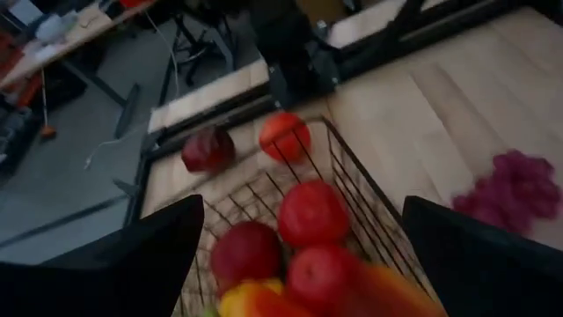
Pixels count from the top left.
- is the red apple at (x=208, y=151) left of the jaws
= yes
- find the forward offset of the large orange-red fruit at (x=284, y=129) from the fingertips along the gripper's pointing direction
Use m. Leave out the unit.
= 0.299
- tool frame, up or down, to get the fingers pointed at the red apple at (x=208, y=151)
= down
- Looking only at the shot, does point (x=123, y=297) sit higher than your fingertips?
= no
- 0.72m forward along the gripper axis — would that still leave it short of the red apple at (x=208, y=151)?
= no
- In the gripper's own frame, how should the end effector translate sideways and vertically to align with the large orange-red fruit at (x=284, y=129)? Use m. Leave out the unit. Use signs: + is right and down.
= [-0.010, 0.040]
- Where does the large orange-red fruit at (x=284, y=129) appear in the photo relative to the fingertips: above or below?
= above
